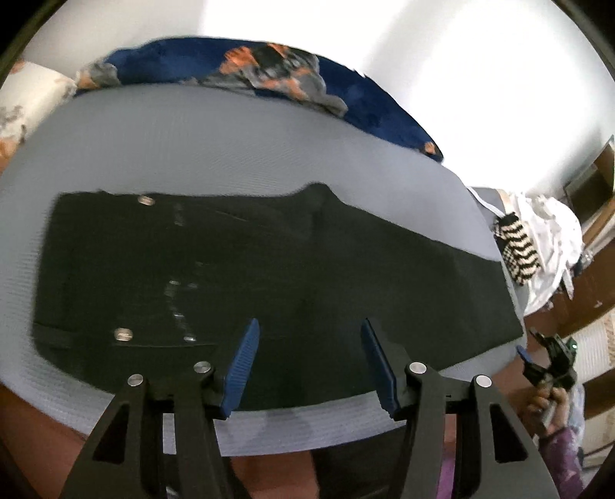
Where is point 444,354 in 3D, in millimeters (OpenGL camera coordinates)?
(178, -125, -254)

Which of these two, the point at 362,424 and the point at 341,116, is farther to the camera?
the point at 341,116

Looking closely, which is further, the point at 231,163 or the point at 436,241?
the point at 436,241

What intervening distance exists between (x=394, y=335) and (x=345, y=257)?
0.10 metres

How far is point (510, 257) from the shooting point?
0.61 metres

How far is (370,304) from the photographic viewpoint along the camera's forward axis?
0.24 m

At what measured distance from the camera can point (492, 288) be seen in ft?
1.26

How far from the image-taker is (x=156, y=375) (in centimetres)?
13.2

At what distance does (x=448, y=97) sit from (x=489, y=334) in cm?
62.9

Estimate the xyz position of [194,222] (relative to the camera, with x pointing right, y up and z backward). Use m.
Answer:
(-0.108, 0.035, -0.204)

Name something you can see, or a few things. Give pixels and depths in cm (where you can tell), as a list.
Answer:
- dark blue cloth (276, 77): 37.5 cm
- white wall (461, 77)
- black pants (270, 265): 21.6 cm
- grey textured mattress (230, 145): 30.4 cm

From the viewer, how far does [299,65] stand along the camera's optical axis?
1.200ft

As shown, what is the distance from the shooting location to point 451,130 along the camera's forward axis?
57.1 cm

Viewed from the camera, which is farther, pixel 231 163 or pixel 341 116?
pixel 341 116

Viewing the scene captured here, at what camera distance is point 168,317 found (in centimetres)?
15.8

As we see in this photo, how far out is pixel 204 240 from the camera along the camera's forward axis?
200 millimetres

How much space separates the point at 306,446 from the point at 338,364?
85mm

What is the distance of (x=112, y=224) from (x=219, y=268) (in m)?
0.12
